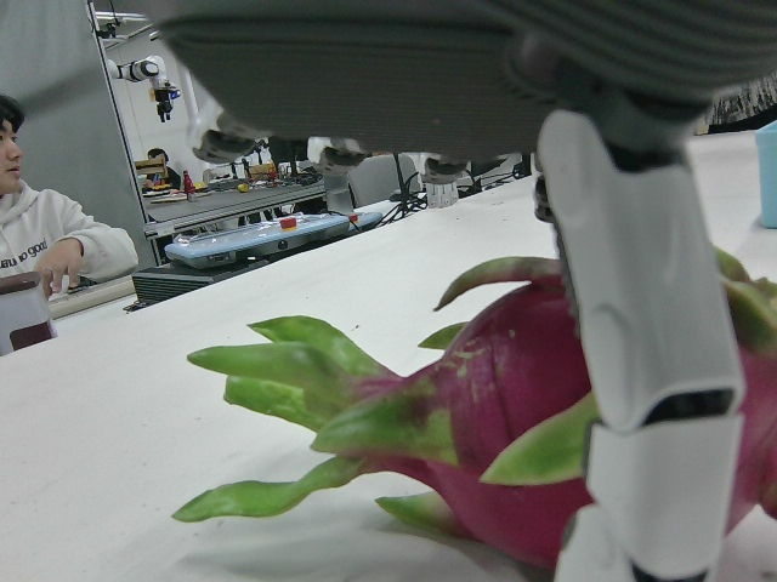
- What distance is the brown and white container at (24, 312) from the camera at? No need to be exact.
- 26 inches.
